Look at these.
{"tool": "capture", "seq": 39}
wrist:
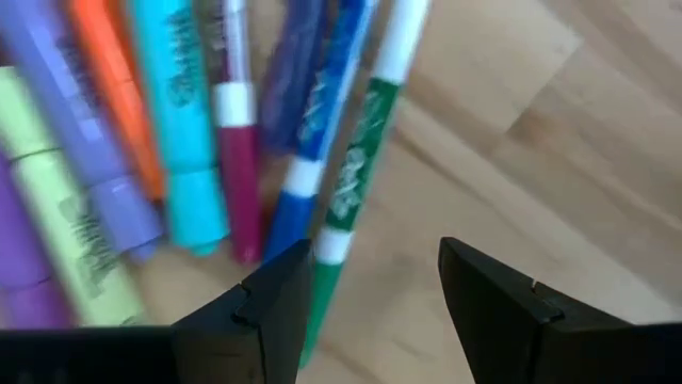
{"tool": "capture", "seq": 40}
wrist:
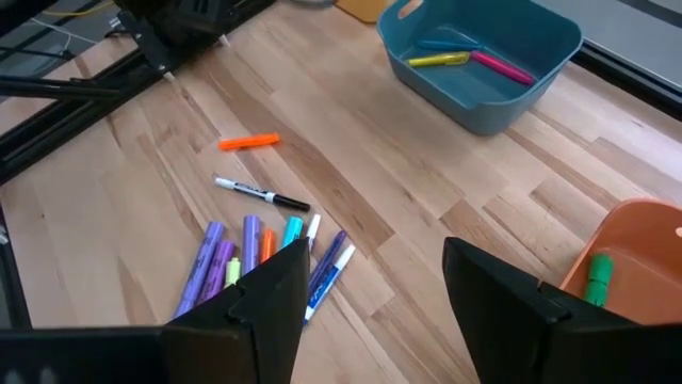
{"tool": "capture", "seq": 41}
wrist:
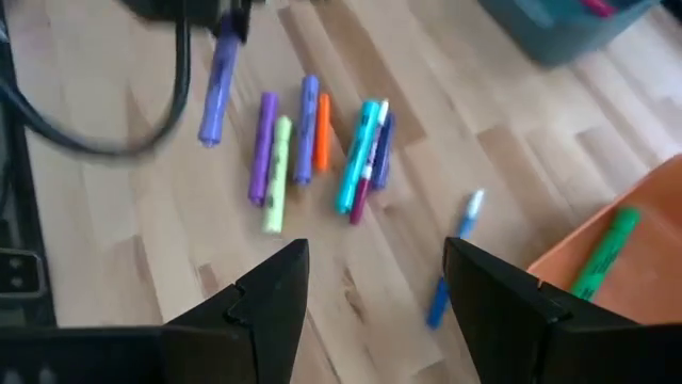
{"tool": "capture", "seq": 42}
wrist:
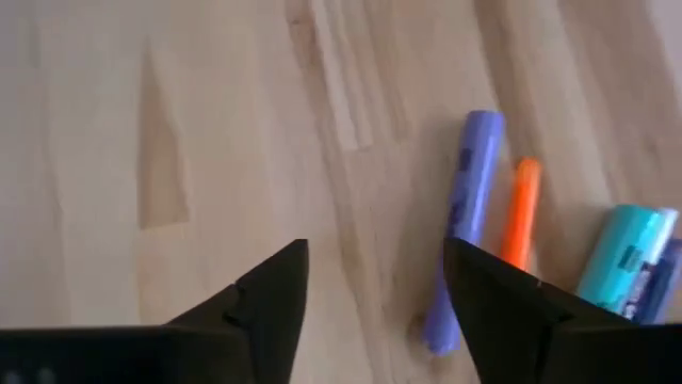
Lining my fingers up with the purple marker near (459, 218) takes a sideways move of 45mm to the right.
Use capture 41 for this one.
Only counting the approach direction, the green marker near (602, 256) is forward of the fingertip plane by 166mm.
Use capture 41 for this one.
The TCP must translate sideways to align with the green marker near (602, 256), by 214mm to the right.
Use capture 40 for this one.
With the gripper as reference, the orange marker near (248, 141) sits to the left.
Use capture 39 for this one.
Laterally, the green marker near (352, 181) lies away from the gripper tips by 9mm to the left.
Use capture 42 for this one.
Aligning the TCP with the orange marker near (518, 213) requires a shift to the right.
